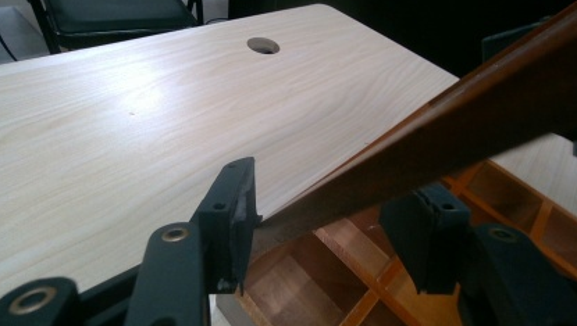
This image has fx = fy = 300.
Compare pixel column 460, row 222 with pixel column 39, row 119: which one is closer to the camera? -> That's pixel column 460, row 222.
Compare pixel column 567, row 149 with pixel column 82, row 179: which one is closer to the camera? -> That's pixel column 82, row 179.
Compare pixel column 138, row 224 with pixel column 123, row 296: which one is closer to the camera? -> That's pixel column 123, row 296.
Taking 1 inch as the threshold, is pixel column 180, row 237 beyond it from the camera? Answer yes or no. -> yes
For the log: distance between pixel column 39, row 119 and pixel column 567, row 149? [inches] Round it. -> It comes to 25 inches.
